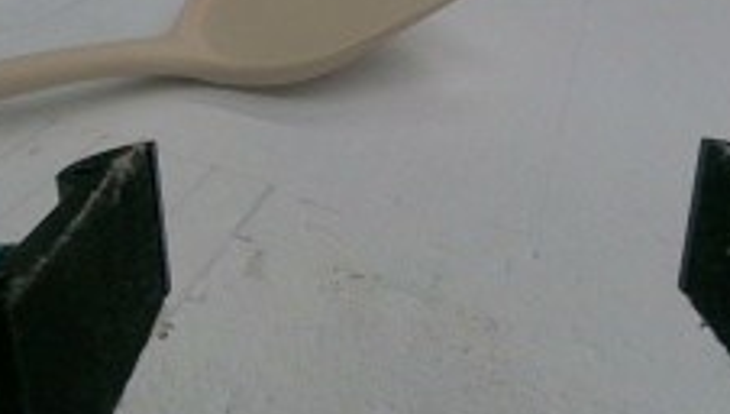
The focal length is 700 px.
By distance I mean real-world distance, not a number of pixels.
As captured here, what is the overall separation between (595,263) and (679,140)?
0.256ft

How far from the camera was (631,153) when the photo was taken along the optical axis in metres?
0.231

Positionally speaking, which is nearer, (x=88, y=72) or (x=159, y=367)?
(x=159, y=367)

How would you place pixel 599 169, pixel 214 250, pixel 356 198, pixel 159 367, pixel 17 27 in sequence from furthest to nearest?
pixel 17 27
pixel 599 169
pixel 356 198
pixel 214 250
pixel 159 367

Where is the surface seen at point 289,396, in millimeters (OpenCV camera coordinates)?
(-16, 39, 149)

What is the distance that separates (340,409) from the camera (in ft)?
0.486

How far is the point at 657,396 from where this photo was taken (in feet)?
0.514

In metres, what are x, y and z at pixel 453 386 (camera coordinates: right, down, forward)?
(0.019, 0.038, 0.154)

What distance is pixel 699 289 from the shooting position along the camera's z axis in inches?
3.84

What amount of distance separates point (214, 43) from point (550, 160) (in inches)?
4.87

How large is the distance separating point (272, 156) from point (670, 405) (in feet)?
0.411

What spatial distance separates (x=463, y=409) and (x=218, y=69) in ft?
0.473

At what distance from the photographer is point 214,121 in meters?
0.227

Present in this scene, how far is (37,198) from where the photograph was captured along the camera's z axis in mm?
191

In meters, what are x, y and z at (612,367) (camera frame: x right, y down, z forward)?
(0.056, 0.036, 0.162)

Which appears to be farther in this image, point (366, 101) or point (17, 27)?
point (17, 27)

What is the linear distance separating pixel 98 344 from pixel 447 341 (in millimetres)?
102

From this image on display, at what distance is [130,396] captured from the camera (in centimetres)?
14.6

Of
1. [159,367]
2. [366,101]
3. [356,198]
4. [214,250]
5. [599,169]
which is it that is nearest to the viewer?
[159,367]

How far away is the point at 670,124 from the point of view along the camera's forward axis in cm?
24.6

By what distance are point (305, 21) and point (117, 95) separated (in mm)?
70

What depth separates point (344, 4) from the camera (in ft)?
0.822
